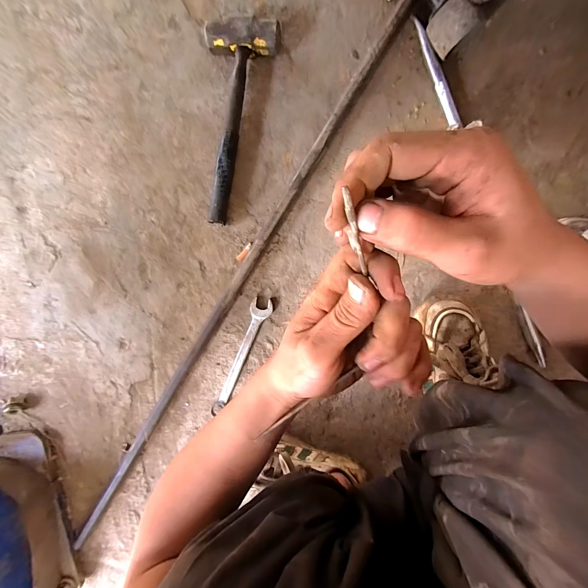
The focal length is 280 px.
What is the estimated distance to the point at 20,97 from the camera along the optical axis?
1.691ft

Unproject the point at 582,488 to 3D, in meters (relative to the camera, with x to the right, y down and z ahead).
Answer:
(0.103, 0.070, 0.108)

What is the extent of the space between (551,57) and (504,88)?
7.5 cm

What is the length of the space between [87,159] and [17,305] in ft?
1.079

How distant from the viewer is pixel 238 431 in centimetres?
23.8

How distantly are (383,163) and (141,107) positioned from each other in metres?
0.549

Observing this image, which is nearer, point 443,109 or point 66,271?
point 443,109

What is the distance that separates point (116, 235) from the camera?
0.514m

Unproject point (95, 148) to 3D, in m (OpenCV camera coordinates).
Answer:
(-0.375, -0.273, 0.510)

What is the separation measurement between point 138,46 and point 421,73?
1.599 ft

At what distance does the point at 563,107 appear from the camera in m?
0.451

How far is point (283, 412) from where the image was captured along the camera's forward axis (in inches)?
9.25

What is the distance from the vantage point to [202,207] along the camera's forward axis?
0.507 meters

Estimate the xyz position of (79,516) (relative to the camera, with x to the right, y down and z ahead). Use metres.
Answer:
(-0.453, 0.469, 0.573)

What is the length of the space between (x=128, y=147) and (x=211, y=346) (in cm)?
39.5

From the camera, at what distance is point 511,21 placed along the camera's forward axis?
17.61 inches

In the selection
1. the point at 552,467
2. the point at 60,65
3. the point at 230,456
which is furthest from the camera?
the point at 60,65

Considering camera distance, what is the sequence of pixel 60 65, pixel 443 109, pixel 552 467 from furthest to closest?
pixel 60 65 → pixel 443 109 → pixel 552 467

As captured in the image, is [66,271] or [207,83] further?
[66,271]

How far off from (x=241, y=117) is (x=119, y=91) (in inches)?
9.24

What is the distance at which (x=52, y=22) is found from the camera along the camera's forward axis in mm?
493

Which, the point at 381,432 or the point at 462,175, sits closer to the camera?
the point at 462,175

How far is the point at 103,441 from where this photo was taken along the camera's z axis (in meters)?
0.561
